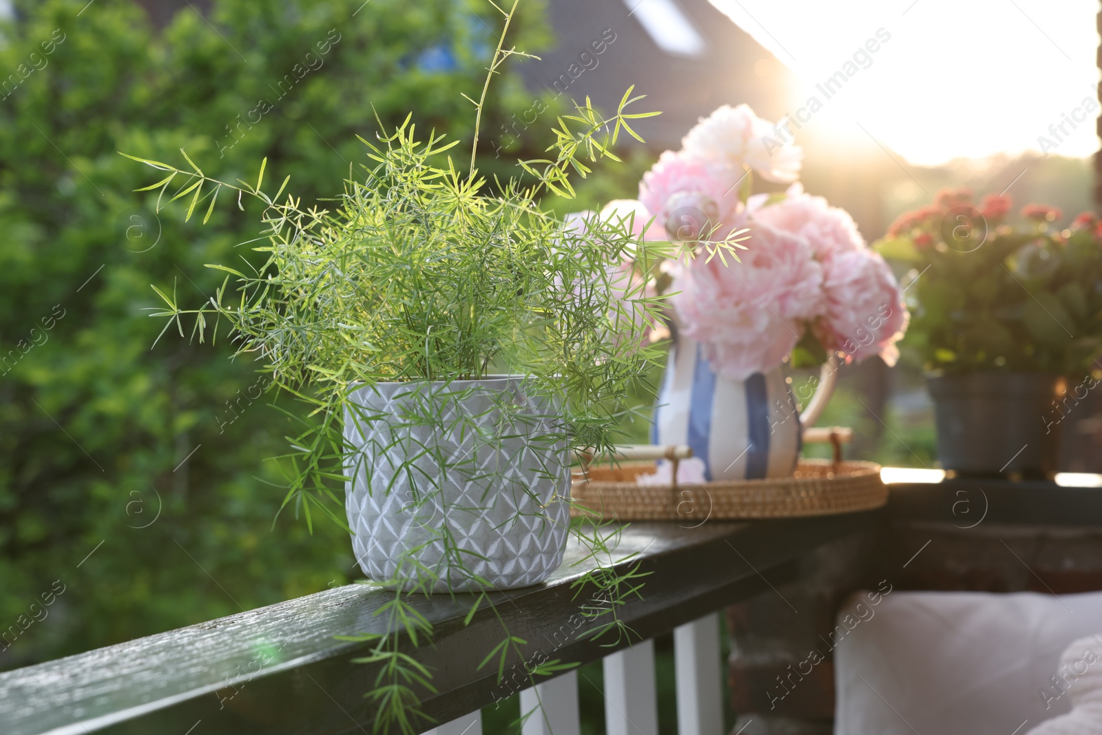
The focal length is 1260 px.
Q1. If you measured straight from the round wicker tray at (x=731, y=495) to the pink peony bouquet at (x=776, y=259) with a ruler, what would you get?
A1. 0.24 m

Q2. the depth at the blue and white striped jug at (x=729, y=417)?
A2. 1.34 m

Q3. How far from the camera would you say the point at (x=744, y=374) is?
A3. 1.32 m

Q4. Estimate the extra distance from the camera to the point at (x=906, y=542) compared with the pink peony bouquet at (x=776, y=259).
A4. 0.37 m

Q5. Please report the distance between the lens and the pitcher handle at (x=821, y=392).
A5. 1.47 m

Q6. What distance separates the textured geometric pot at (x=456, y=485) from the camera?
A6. 0.91 m

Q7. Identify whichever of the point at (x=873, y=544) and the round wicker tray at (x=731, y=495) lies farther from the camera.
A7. The point at (x=873, y=544)

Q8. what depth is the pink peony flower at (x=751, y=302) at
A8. 1.27 m

